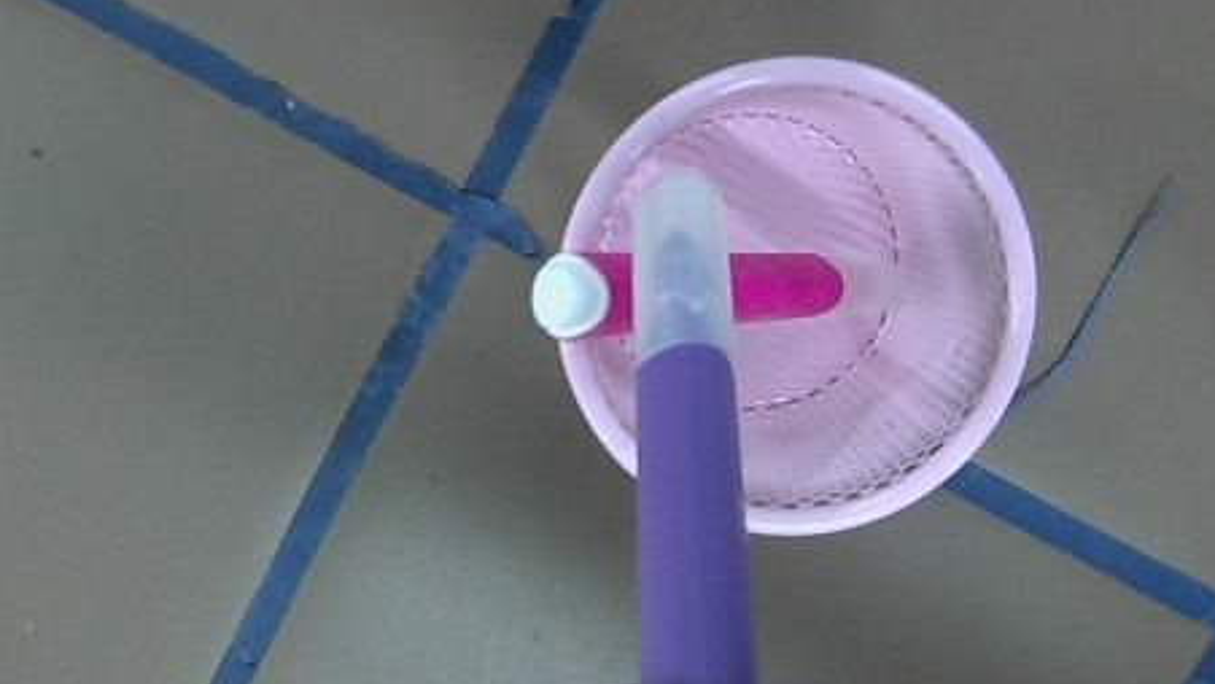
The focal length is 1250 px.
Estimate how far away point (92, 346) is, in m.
0.323
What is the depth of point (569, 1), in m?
0.310
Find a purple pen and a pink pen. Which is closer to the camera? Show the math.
Purple pen: pixel (696, 612), depth: about 16.0 cm
Pink pen: pixel (583, 289), depth: about 20.6 cm
Depths: 16.0 < 20.6
Answer: purple pen
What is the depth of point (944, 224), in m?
0.254
